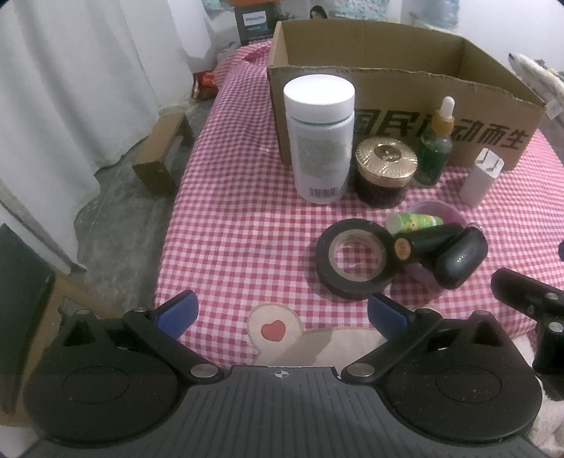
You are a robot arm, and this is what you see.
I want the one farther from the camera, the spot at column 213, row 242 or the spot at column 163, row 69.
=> The spot at column 163, row 69
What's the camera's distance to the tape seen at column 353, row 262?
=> Around 22.6cm
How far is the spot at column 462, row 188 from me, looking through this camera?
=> Around 24.1cm
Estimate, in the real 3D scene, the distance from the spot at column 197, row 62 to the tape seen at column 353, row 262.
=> Around 154.3cm
